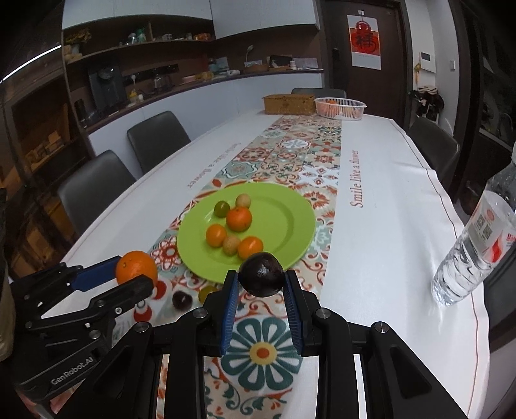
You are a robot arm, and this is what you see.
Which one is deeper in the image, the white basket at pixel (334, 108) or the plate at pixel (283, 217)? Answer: The white basket
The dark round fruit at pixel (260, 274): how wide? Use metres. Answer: 0.026 metres
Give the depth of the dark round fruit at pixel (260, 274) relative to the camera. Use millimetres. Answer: 111 millimetres
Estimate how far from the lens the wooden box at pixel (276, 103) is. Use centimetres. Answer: 87.9 centimetres
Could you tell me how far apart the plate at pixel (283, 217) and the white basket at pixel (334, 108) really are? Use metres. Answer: 0.704 metres
